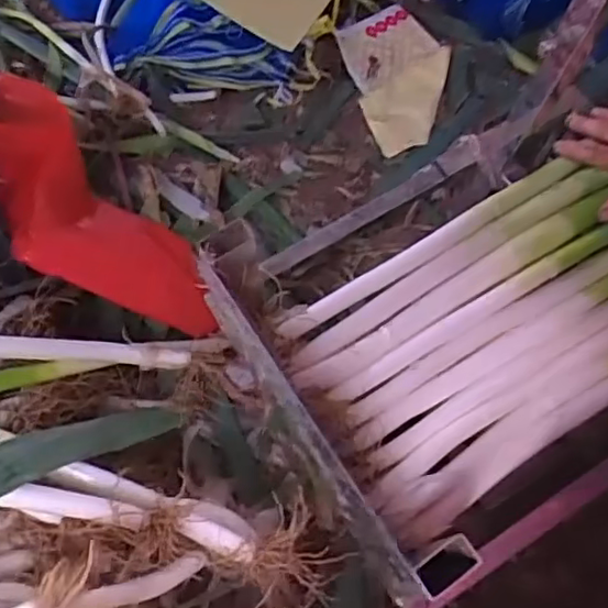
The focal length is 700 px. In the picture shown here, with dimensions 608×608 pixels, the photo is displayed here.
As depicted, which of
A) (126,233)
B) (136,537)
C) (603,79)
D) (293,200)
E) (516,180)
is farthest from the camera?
(603,79)

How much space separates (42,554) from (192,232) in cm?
45.1

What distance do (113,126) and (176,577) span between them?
2.111 ft

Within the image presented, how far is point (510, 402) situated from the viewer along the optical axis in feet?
2.07

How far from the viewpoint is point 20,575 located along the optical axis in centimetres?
54.5

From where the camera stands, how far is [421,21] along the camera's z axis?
1.12 metres

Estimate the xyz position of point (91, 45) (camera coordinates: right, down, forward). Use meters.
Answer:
(-0.305, -0.372, 0.982)

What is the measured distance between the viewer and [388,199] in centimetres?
72.8

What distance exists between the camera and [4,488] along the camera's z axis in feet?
1.77

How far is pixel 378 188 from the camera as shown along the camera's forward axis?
956 mm

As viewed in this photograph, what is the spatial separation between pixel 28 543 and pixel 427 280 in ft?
1.37

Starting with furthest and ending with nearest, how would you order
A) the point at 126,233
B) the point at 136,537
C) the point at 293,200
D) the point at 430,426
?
the point at 293,200, the point at 126,233, the point at 430,426, the point at 136,537

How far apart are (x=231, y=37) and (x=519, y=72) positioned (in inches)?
17.55

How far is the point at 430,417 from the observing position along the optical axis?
2.047 ft

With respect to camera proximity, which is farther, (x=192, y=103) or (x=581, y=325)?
(x=192, y=103)

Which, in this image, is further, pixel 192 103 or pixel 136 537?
pixel 192 103

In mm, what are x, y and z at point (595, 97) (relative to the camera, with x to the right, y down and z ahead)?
(466, -331, 1132)

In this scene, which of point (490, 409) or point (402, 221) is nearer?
point (490, 409)

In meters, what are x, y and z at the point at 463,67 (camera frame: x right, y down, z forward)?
(0.244, -0.362, 1.073)

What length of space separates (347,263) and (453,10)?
0.49 meters

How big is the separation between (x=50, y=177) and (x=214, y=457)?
1.226 feet

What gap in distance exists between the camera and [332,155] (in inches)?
40.08

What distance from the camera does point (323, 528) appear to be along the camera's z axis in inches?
30.54
